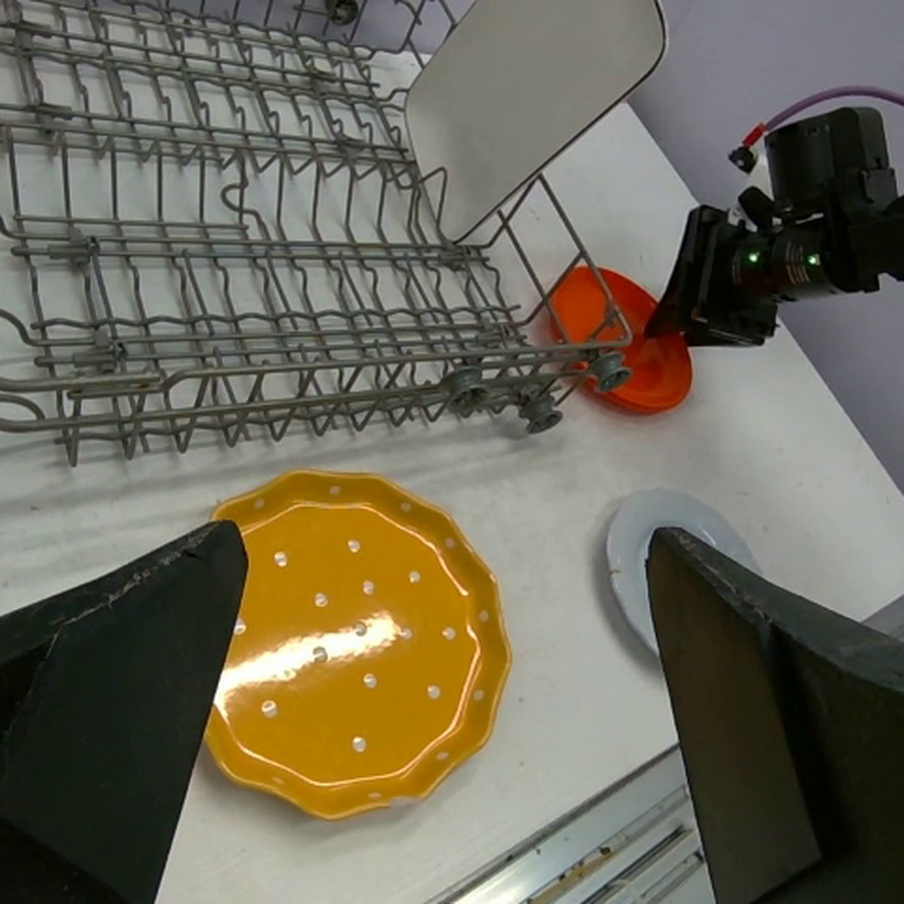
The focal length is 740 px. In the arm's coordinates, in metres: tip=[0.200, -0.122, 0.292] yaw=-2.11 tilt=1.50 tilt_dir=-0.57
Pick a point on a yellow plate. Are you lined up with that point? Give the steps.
Yellow plate: at (371, 654)
Where the gripper would land, going straight down: (200, 787)
Gap right in the image ≈ 0.078 m
Gap up in the image ≈ 0.077 m
Image right, in the arm's axes = (cos(yaw), sin(yaw)) = (cos(-2.11), sin(-2.11)) = (-0.513, -0.858)
Image up, in the arm's axes = (-sin(yaw), cos(yaw)) = (0.858, -0.513)
Move = gap right × image right + gap up × image up = 0.078 × (-0.513, -0.858) + 0.077 × (0.858, -0.513) = (0.026, -0.106) m
Target = tip + move = (0.200, -0.122) + (0.026, -0.106) = (0.226, -0.228) m
Distance to move = √(0.026² + (-0.106)²) = 0.109 m
Lined up (within 0.02 m)? 0.109 ≥ 0.02, so no
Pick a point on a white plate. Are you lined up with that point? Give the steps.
White plate: at (652, 509)
Where the gripper would land, going straight down: (200, 787)
Gap right in the image ≈ 0.289 m
Gap up in the image ≈ 0.223 m
Image right, in the arm's axes = (cos(yaw), sin(yaw)) = (cos(-2.11), sin(-2.11)) = (-0.513, -0.858)
Image up, in the arm's axes = (-sin(yaw), cos(yaw)) = (0.858, -0.513)
Move = gap right × image right + gap up × image up = 0.289 × (-0.513, -0.858) + 0.223 × (0.858, -0.513) = (0.043, -0.362) m
Target = tip + move = (0.200, -0.122) + (0.043, -0.362) = (0.243, -0.484) m
Distance to move = √(0.043² + (-0.362)²) = 0.365 m
Lined up (within 0.02 m)? 0.365 ≥ 0.02, so no
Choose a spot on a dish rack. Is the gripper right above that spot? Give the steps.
Dish rack: at (191, 245)
Where the gripper would land, going straight down: (200, 787)
Gap right in the image ≈ -0.080 m
Gap up in the image ≈ 0.342 m
Image right, in the arm's axes = (cos(yaw), sin(yaw)) = (cos(-2.11), sin(-2.11)) = (-0.513, -0.858)
Image up, in the arm's axes = (-sin(yaw), cos(yaw)) = (0.858, -0.513)
Move = gap right × image right + gap up × image up = -0.080 × (-0.513, -0.858) + 0.342 × (0.858, -0.513) = (0.334, -0.107) m
Target = tip + move = (0.200, -0.122) + (0.334, -0.107) = (0.534, -0.229) m
Distance to move = √(0.334² + (-0.107)²) = 0.351 m
Lined up (within 0.02 m)? 0.351 ≥ 0.02, so no
